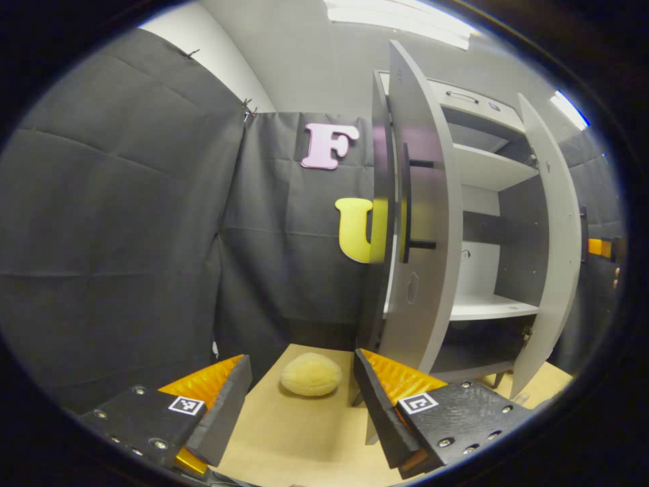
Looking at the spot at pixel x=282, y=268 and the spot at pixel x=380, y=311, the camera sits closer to the spot at pixel x=380, y=311.
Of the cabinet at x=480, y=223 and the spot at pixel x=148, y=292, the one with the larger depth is the cabinet at x=480, y=223.
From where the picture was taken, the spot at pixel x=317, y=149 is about 99.7 cm away.
